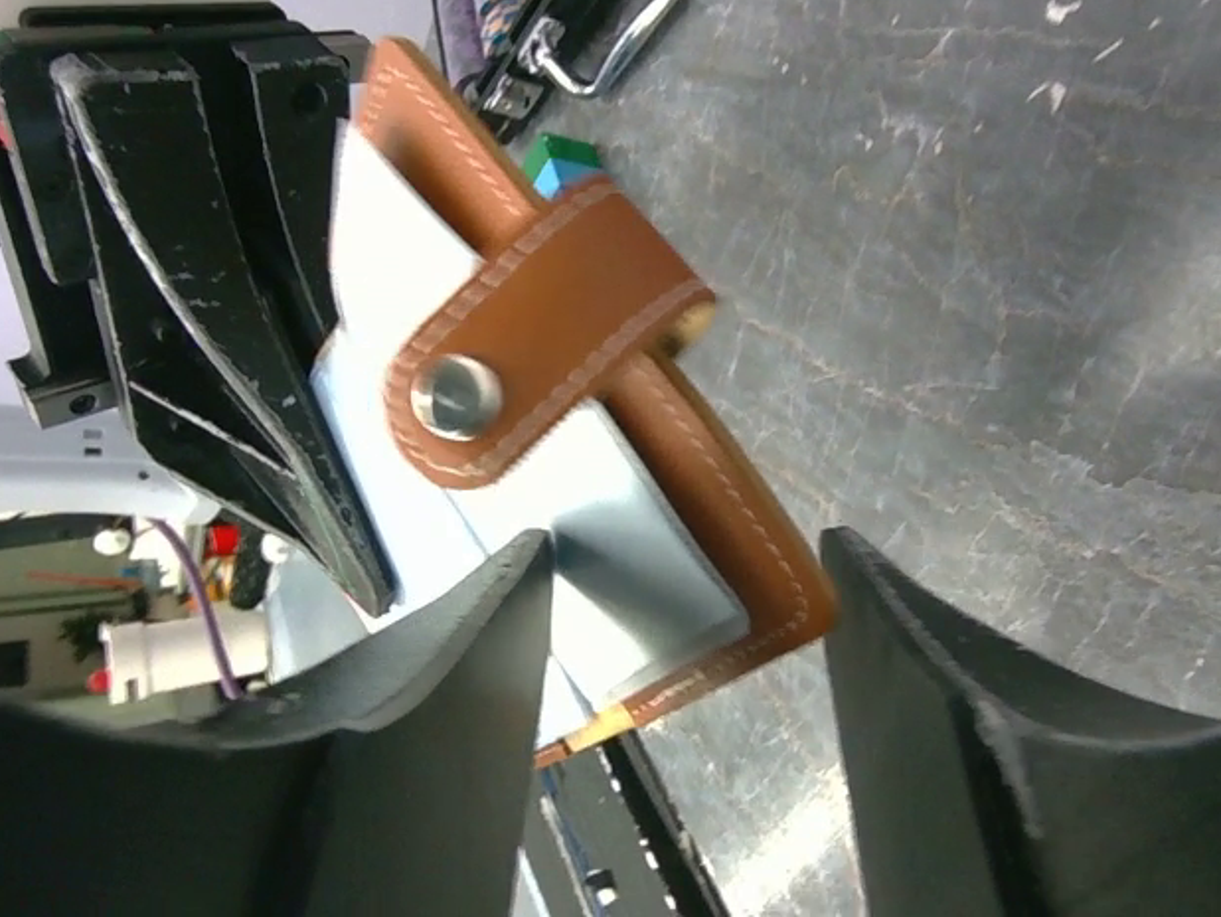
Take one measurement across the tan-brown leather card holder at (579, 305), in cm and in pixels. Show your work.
Physical size ~ 5.7 cm
Edges: (393, 435), (709, 295)
Size in the image = sqrt((709 - 393)**2 + (435 - 295)**2) = 346 px
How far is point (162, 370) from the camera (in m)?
0.20
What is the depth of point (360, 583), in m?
0.20
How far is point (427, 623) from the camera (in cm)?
9.9
